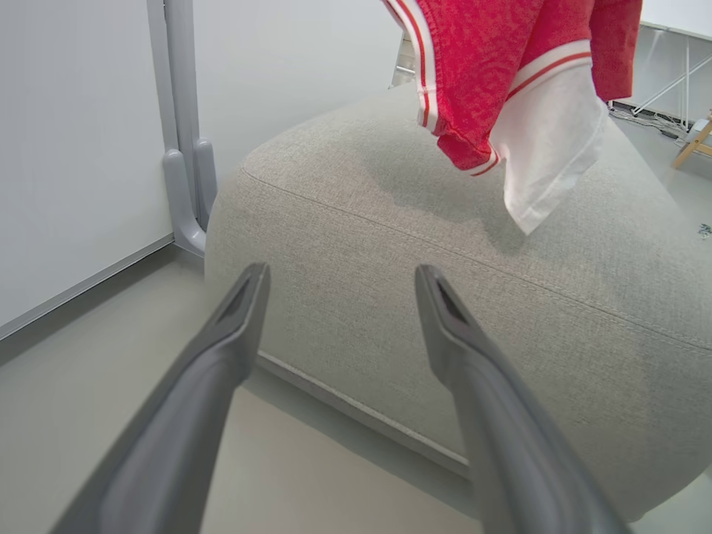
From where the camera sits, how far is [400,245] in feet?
1.091

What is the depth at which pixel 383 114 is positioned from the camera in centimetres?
50.9

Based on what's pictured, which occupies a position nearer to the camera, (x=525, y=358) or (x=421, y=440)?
(x=525, y=358)

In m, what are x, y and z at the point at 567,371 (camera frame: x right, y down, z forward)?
(0.175, 0.087, 0.308)

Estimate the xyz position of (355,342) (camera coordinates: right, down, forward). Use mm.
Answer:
(0, 77, 372)

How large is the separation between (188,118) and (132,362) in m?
0.420

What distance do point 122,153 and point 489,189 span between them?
0.519 meters

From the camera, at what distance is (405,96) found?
61.1 cm

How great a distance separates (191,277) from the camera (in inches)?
27.57

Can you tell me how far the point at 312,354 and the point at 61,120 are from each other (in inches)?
17.10

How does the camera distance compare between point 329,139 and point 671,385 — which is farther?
point 329,139

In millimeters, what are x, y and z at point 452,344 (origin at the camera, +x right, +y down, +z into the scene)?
(22, 17, 83)

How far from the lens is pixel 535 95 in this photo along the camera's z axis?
0.916 ft

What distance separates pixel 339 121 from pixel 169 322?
0.439 m

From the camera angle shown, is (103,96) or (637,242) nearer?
(637,242)

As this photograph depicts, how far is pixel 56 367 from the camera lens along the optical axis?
49.8cm

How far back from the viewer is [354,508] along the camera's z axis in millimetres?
446

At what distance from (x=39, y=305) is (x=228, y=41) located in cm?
53.7

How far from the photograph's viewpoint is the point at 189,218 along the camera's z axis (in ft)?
2.189

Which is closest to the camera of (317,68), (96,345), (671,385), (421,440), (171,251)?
(671,385)

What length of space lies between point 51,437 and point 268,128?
70.1 cm

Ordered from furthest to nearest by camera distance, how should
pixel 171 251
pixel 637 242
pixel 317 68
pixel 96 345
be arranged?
pixel 317 68 → pixel 171 251 → pixel 96 345 → pixel 637 242

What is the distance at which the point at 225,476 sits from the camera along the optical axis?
1.448 ft
